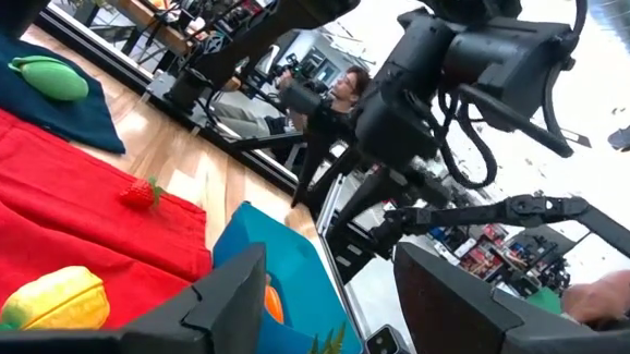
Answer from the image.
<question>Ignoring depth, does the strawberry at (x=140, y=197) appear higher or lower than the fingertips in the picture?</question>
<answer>higher</answer>
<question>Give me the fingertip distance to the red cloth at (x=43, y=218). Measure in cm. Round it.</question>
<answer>29</answer>
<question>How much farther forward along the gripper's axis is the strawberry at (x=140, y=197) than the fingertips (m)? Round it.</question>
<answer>0.27</answer>
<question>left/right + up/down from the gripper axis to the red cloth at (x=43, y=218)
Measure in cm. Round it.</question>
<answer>left: 22, then down: 6</answer>
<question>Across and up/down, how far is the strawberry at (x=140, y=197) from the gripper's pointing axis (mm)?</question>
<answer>left: 193, then down: 75</answer>
